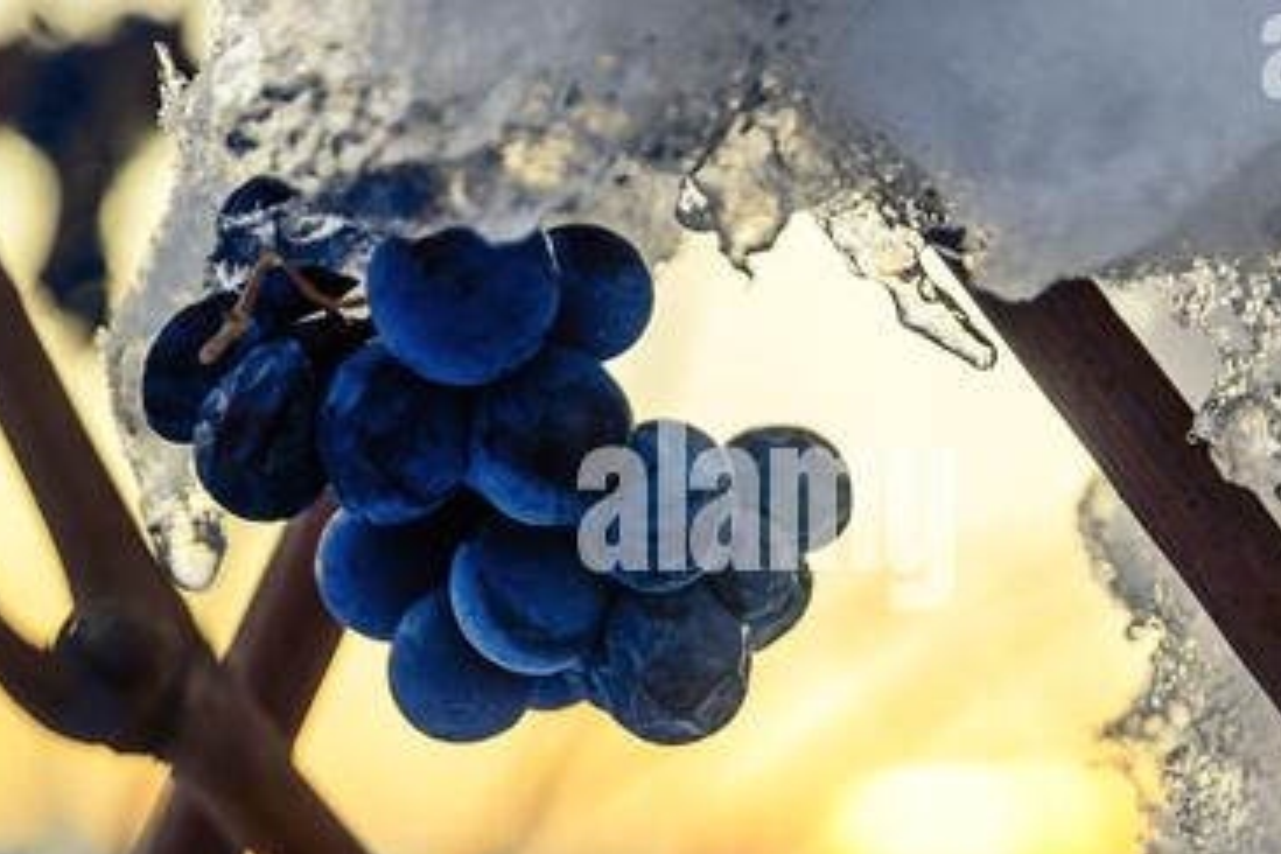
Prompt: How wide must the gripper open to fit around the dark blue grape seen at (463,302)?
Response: 1.4 cm

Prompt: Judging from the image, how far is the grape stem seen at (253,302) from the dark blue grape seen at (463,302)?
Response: 2.4 cm

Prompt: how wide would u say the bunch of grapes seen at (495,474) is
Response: 3.8 cm

